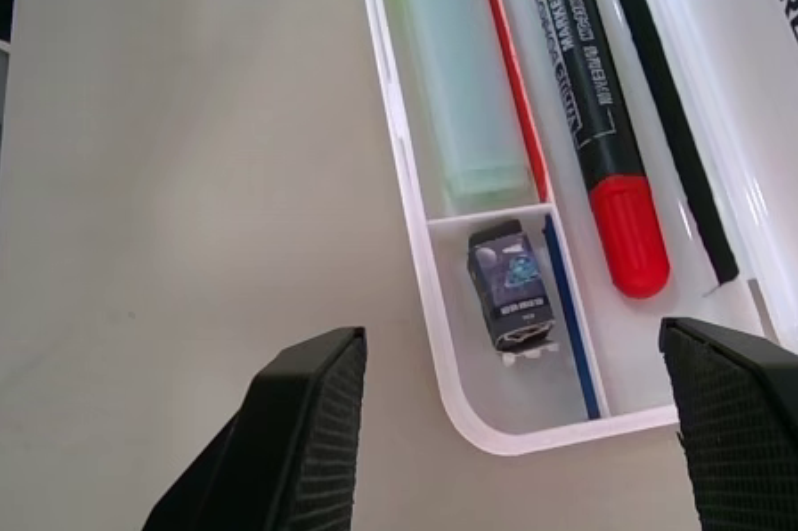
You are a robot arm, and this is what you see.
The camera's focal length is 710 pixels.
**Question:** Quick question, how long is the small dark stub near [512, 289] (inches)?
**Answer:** 1.4

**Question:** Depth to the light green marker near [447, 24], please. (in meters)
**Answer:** 0.225

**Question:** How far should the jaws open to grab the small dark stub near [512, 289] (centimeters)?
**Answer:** 1.7

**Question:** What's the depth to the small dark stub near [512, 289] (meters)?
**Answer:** 0.193

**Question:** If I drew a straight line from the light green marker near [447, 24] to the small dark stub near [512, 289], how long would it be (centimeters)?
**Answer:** 9.3

